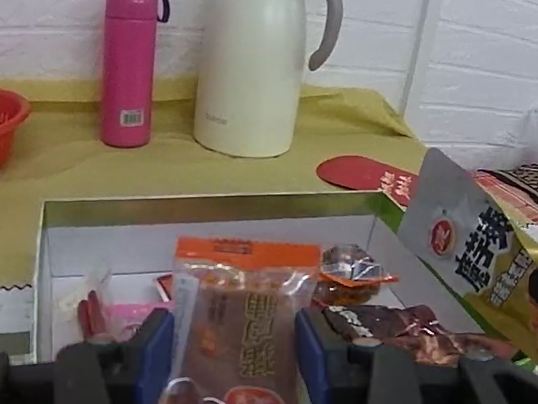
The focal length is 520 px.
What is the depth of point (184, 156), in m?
0.625
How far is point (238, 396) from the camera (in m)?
0.142
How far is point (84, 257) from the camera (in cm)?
37.5
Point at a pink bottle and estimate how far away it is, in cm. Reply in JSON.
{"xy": [132, 19], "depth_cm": 56.2}
